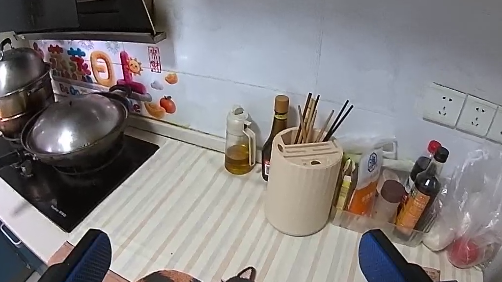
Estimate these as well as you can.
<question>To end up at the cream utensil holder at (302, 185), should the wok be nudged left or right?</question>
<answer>right</answer>
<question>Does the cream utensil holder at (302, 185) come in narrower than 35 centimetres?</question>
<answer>Yes</answer>
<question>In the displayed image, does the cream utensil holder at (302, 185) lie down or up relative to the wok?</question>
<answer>down</answer>
